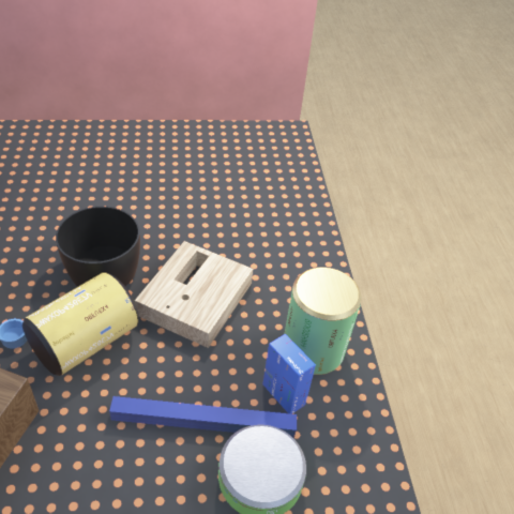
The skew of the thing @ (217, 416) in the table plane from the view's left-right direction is 3 degrees.
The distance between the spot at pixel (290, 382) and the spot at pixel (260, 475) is 10cm.
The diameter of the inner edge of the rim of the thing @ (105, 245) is 10cm.
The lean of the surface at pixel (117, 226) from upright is 6 degrees.
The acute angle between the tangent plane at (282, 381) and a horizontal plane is 90 degrees.
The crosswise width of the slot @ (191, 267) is 2cm.
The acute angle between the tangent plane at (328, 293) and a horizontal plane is 0 degrees.
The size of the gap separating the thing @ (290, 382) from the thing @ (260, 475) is 4cm.
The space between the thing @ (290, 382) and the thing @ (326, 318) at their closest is 2cm.
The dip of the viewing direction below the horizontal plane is 46 degrees.
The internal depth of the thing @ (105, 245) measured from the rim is 6cm.
